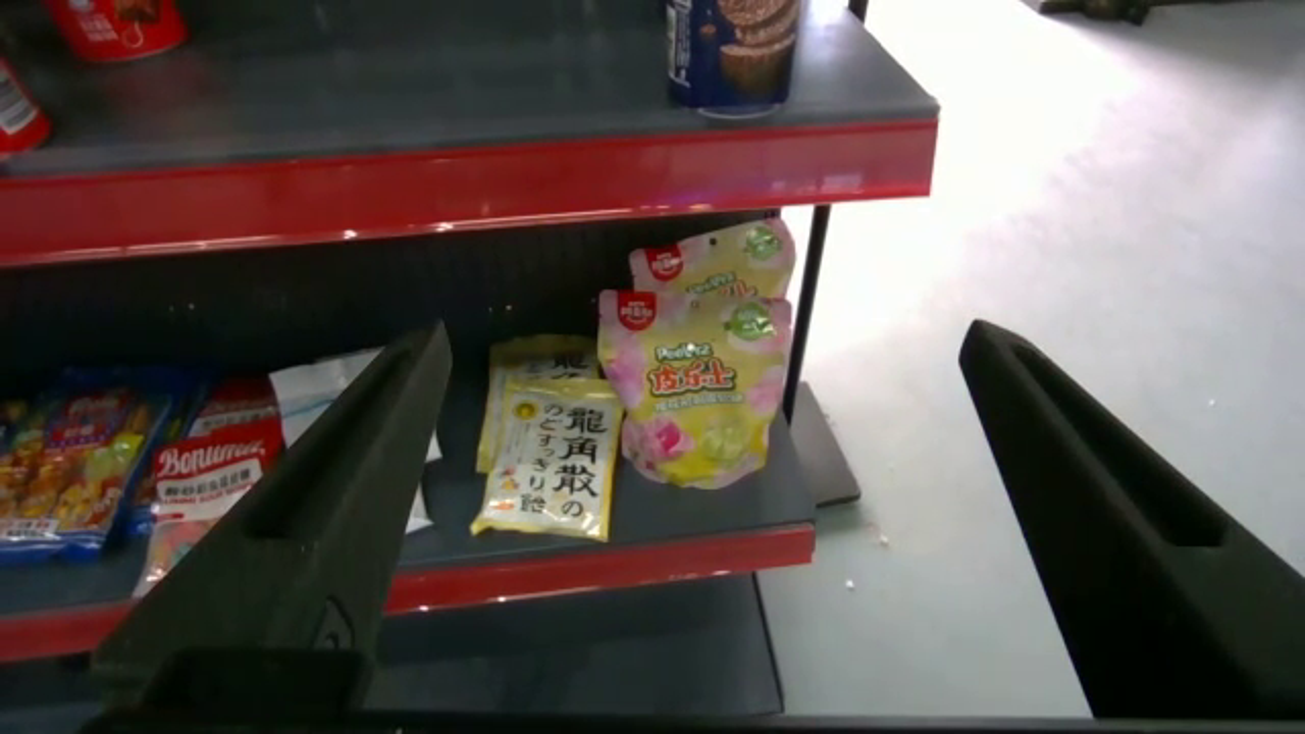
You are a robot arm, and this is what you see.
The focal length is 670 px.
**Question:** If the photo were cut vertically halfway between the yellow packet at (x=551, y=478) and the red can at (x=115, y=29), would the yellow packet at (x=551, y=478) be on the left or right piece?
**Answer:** Right

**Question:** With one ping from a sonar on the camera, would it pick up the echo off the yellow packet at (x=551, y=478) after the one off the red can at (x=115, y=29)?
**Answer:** Yes

